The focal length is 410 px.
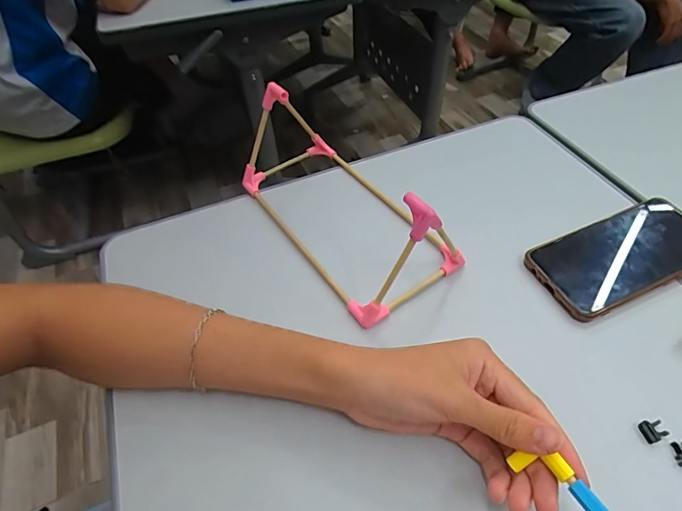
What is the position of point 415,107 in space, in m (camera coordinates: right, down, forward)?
(0.242, -0.473, 1.314)

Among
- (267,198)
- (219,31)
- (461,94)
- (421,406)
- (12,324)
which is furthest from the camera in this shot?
(461,94)

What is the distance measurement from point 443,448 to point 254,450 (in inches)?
4.87

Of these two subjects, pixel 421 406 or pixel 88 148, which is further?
pixel 88 148

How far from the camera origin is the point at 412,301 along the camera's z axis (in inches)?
13.44

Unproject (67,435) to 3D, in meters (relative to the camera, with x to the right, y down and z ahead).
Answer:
(-0.583, 0.387, 0.917)

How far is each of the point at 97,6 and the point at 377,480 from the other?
91.3 centimetres

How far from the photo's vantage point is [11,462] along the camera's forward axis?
888mm

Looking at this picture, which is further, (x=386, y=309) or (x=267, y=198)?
(x=267, y=198)

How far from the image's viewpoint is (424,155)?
470mm

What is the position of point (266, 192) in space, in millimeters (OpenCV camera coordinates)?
(-78, -67, 441)

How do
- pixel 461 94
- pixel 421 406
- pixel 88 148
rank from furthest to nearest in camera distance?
pixel 461 94 > pixel 88 148 > pixel 421 406

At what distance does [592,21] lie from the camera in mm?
1206

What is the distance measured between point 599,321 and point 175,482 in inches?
12.85

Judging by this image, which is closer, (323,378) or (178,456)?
(323,378)

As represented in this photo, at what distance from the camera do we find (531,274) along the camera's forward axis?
1.148 ft

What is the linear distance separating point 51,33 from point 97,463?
916mm

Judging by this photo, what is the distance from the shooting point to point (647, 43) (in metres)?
1.281

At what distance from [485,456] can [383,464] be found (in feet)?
0.206

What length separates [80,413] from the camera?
3.102 ft

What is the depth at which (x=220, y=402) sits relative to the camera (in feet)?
0.973

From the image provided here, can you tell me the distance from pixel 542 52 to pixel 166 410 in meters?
2.173

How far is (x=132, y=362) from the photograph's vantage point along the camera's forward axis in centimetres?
28.3
